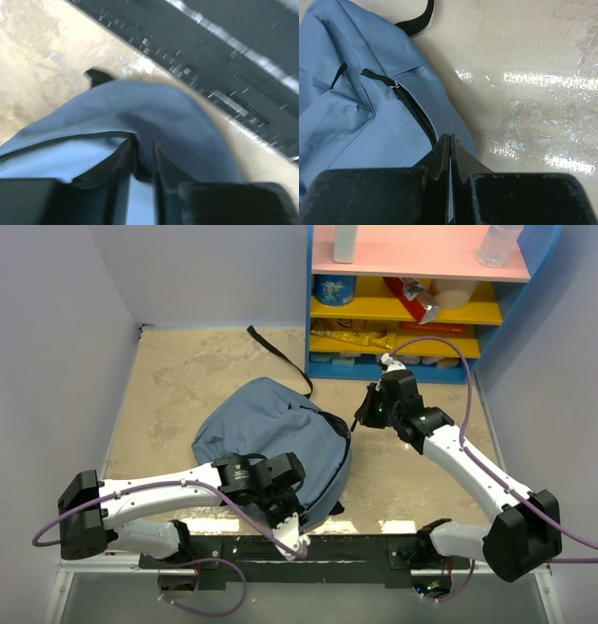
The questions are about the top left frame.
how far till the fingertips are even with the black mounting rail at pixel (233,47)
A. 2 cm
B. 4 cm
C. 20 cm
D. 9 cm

D

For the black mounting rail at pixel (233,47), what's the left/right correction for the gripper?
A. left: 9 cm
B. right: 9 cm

B

